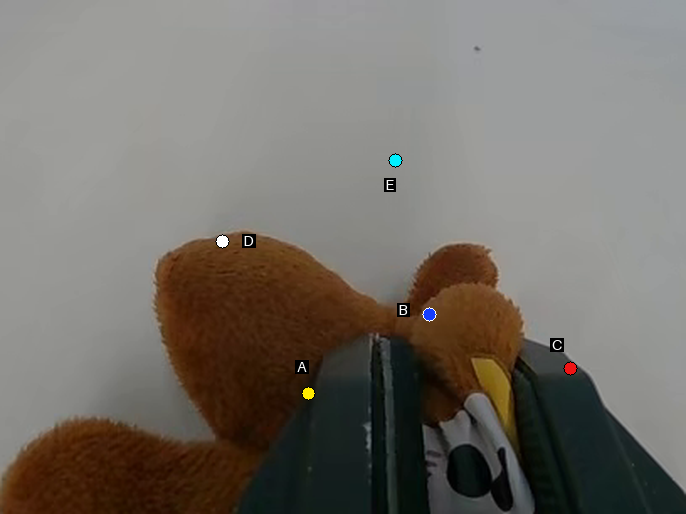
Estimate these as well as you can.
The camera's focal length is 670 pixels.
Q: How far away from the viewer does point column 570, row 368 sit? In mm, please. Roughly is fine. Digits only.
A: 79
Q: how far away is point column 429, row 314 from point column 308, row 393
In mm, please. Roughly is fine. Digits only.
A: 21
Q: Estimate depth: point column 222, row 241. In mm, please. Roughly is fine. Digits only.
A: 112
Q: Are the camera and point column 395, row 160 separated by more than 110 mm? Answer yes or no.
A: Yes.
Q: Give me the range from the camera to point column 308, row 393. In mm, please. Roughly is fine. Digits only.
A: 80
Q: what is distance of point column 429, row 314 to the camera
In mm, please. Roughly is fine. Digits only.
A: 90
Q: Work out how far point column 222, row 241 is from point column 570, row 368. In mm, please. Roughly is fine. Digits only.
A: 60
